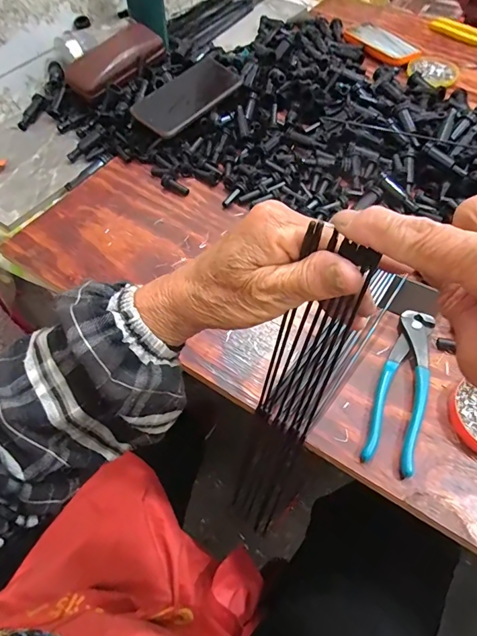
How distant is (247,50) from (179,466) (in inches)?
39.72

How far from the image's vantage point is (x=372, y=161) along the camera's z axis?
0.568 m

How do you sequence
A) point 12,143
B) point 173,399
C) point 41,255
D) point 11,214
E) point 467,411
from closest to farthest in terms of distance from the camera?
1. point 173,399
2. point 467,411
3. point 41,255
4. point 11,214
5. point 12,143

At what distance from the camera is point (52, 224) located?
0.526 meters

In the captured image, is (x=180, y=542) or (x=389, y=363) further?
(x=180, y=542)

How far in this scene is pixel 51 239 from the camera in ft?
1.668

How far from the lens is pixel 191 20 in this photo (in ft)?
2.852

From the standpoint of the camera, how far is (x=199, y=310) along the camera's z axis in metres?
0.236

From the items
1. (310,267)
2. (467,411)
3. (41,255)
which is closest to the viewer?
(310,267)

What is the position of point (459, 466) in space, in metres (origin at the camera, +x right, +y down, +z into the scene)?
(0.191, 0.128, 0.351)

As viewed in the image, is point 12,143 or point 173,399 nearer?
point 173,399

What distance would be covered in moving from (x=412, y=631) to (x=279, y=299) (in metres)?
0.414

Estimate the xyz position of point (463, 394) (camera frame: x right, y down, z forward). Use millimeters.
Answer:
(213, 73, 385)

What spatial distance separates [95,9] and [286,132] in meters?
0.427

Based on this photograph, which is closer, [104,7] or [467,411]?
[467,411]

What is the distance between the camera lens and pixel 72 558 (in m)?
0.475

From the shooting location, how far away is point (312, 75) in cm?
66.6

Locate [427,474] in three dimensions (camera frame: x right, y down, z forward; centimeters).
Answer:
(16.2, 13.4, 34.9)

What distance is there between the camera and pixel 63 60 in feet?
2.182

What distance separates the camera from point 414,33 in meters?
0.833

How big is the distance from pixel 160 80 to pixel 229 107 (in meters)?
0.110

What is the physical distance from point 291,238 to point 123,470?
0.461m

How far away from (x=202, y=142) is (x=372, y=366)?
405 mm
